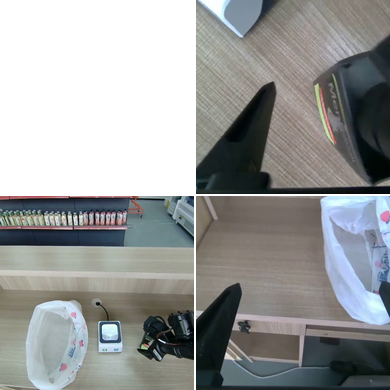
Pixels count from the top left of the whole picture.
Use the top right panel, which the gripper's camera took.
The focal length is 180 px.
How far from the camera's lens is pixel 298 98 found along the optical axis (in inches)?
6.77

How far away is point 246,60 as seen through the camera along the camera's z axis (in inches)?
6.81

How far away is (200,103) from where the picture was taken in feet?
0.59

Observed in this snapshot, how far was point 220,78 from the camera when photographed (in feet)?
0.58

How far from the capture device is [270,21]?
16.9 cm

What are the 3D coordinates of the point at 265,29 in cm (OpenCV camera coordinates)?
(-2.5, -6.3, 17.0)

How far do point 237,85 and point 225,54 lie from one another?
0.03 metres

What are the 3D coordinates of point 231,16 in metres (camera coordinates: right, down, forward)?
(-0.051, -0.068, 0.157)

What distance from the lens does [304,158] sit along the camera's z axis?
176 millimetres

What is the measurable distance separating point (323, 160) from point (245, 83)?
107 millimetres

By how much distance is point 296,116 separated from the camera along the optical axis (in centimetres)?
17.3

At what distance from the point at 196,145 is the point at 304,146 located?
101 mm

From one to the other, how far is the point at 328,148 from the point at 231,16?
0.15 metres

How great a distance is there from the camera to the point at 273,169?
0.18 m
